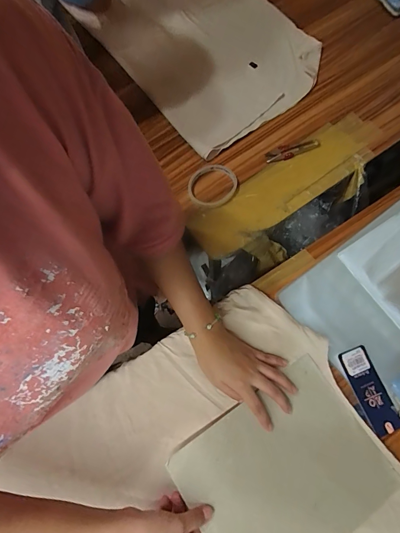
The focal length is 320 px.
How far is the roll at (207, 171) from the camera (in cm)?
58.2
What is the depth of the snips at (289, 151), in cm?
60.2
